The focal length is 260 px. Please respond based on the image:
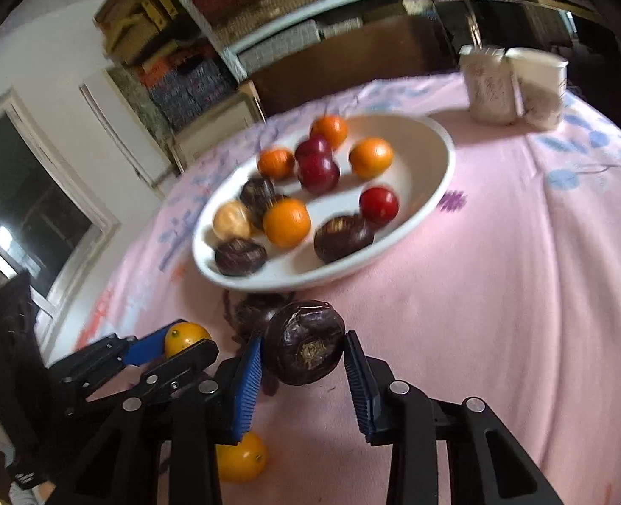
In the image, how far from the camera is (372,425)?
0.197 ft

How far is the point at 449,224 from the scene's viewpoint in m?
0.17

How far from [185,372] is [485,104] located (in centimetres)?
36.4

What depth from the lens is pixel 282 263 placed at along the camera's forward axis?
7.96 inches

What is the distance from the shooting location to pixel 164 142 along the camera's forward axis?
4.342ft

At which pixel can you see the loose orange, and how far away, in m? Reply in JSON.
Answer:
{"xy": [242, 457], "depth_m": 0.096}

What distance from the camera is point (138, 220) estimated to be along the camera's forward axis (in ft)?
3.96

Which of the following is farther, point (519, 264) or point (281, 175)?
point (281, 175)

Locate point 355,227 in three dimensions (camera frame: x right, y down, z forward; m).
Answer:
(0.028, -0.016, 0.162)

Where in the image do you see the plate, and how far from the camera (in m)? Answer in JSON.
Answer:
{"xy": [438, 186], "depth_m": 0.145}

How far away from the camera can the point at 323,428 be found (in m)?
0.12

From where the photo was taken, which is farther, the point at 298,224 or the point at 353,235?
the point at 298,224

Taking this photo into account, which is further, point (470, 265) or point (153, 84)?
point (153, 84)

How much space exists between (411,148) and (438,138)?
0.04m

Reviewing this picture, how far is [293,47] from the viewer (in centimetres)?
89.2

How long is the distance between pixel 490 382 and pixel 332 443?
0.283ft

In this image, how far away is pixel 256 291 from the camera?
0.16 meters

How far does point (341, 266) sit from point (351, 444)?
94mm

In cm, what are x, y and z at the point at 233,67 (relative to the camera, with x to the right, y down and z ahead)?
(-35.6, -89.2, 98.0)
